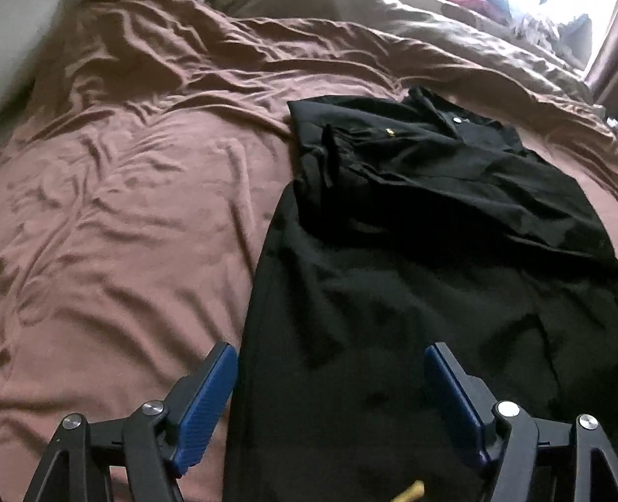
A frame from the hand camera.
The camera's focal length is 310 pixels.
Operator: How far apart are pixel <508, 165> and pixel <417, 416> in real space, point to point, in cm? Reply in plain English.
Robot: 39.2 cm or so.
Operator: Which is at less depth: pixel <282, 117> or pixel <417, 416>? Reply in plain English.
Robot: Should be pixel <417, 416>.
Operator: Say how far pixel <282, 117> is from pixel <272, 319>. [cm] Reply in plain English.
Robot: The distance is about 31.7 cm.
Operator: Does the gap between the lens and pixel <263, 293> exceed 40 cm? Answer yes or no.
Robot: no
